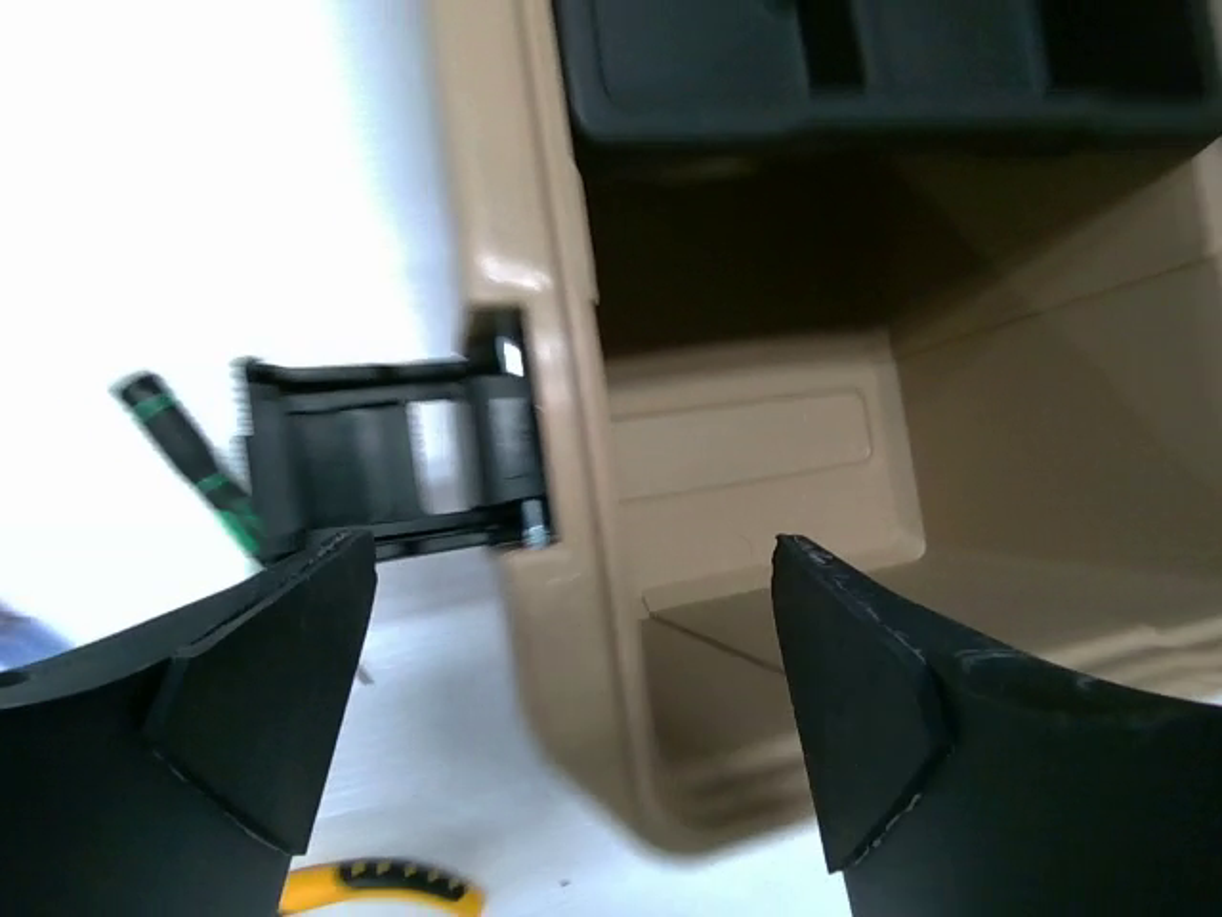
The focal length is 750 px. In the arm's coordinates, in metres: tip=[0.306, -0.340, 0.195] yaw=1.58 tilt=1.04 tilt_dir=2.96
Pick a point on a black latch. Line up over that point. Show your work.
Black latch: pixel (329, 440)
Spot straight below the gripper: (565, 550)
Error right in the image: about -0.048 m
Error up in the image: about 0.026 m
Image right, in the arm's axes = (cos(yaw), sin(yaw)) = (cos(1.58), sin(1.58)) = (-0.009, 1.000)
Image up, in the arm's axes = (-sin(yaw), cos(yaw)) = (-1.000, -0.009)
Move = error right * image right + error up * image up = -0.048 * (-0.009, 1.000) + 0.026 * (-1.000, -0.009) = (-0.026, -0.048) m
Target = tip + move = (0.306, -0.340) + (-0.026, -0.048) = (0.280, -0.388) m
Distance to move = sqrt((-0.026)^2 + (-0.048)^2) = 0.055 m
Lined up to begin with (within 0.02 m)? 0.055 >= 0.02, so no
